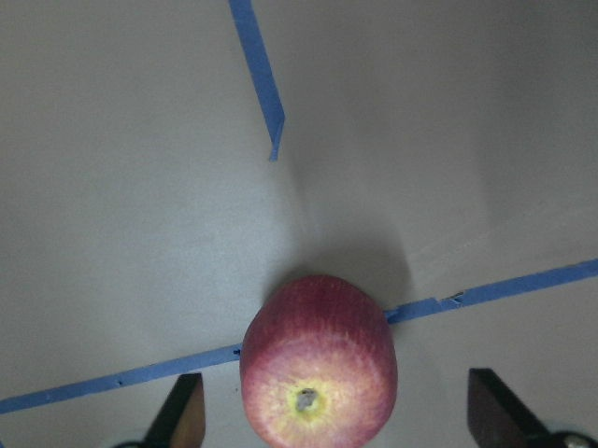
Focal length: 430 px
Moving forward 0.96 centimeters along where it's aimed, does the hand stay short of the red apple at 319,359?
yes
